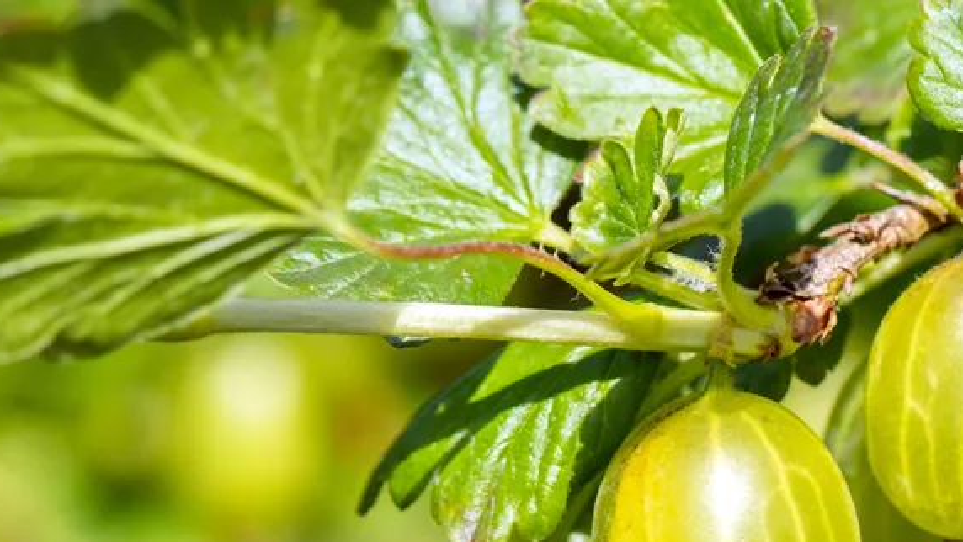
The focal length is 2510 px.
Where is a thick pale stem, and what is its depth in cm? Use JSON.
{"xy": [482, 324], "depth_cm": 15.8}
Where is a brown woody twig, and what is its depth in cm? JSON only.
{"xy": [842, 265], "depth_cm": 16.8}
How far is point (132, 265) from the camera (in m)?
0.146
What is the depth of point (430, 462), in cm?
18.2
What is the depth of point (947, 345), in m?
0.164
